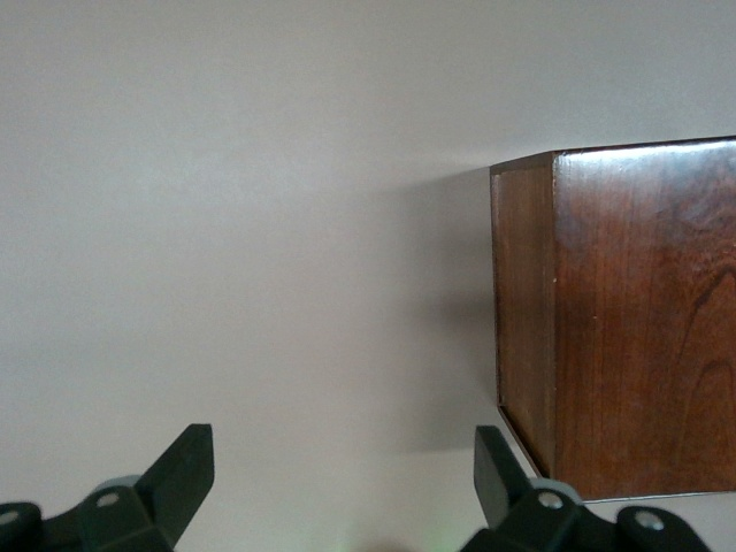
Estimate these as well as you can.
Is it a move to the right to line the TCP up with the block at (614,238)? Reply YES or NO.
YES

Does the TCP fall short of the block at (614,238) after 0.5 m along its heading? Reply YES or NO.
NO

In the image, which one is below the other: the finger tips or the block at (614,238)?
the finger tips

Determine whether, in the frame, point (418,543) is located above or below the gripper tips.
below

